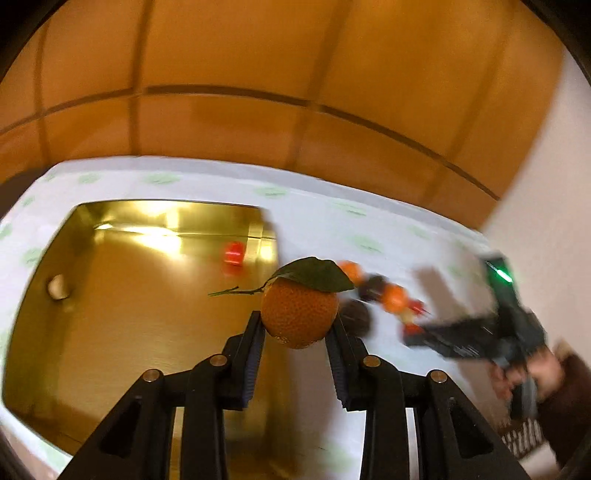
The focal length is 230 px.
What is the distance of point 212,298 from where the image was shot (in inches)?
9.27

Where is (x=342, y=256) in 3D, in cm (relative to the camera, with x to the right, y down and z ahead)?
(7.5, -0.1, 34.5)

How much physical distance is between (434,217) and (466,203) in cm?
16.7

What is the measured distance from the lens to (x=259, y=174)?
1.438ft

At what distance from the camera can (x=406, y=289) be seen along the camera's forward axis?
13.39 inches

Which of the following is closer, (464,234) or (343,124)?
(343,124)

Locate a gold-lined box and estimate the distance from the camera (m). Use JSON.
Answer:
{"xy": [111, 295], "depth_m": 0.194}

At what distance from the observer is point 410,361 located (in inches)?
9.76

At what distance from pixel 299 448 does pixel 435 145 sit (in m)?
0.647

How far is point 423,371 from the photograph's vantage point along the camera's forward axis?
240 mm

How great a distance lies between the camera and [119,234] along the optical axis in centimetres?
24.8

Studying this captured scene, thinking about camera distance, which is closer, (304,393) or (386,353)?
(304,393)

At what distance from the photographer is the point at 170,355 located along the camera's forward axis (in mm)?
181

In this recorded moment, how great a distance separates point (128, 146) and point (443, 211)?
2.964ft

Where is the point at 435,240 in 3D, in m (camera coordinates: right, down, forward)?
(0.354, -0.041, 0.487)

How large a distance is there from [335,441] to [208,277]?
0.744ft

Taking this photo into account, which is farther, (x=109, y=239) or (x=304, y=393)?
(x=109, y=239)

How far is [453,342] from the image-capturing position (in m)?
0.172
